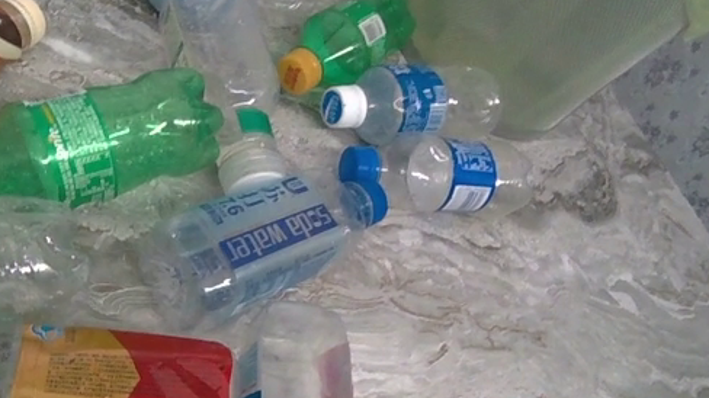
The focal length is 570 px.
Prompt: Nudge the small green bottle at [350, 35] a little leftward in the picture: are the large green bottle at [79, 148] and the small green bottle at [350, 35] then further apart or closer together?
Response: Closer together

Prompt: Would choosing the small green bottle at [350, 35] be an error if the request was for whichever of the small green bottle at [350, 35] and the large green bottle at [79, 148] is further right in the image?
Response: No

